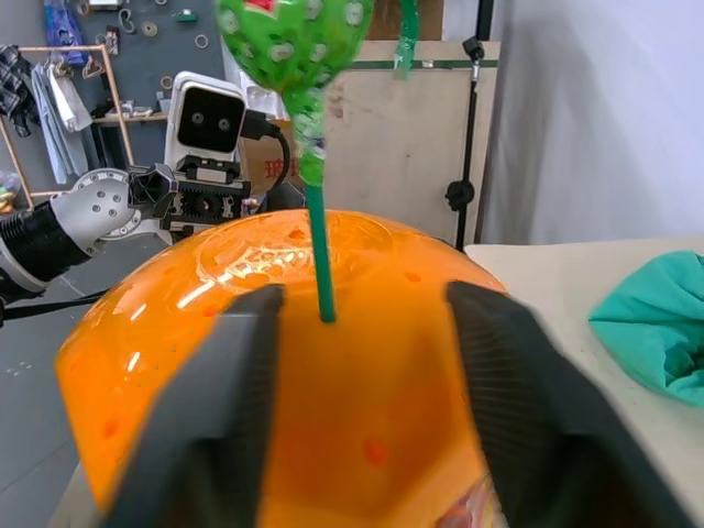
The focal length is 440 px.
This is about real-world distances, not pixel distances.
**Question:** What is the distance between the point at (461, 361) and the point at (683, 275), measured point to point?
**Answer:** About 0.435m.

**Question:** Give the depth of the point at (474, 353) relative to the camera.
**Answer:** About 0.083m.

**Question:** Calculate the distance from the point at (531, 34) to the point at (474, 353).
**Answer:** About 1.192m.

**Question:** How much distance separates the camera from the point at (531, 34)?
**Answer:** About 1.035m.

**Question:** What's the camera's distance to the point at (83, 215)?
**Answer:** About 0.326m.

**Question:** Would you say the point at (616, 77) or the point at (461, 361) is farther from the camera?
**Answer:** The point at (616, 77).

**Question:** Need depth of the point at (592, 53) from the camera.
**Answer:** About 0.869m.

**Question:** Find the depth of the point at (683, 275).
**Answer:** About 0.407m.

